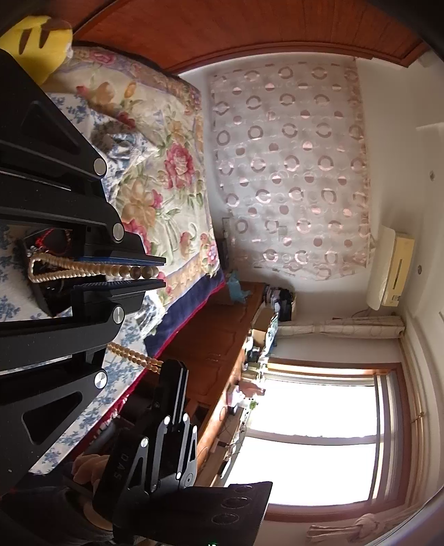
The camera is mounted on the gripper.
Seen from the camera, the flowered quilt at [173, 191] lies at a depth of 1.0 m.
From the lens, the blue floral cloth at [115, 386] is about 0.4 m away.
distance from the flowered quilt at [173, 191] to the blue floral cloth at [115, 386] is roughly 0.9 m
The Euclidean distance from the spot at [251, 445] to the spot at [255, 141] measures 2.6 m.
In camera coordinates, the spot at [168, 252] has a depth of 1.1 m.
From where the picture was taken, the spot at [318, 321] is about 2.0 m away.
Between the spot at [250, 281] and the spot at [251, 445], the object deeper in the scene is the spot at [250, 281].
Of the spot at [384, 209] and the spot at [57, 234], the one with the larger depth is the spot at [384, 209].
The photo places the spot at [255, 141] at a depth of 1.7 m.
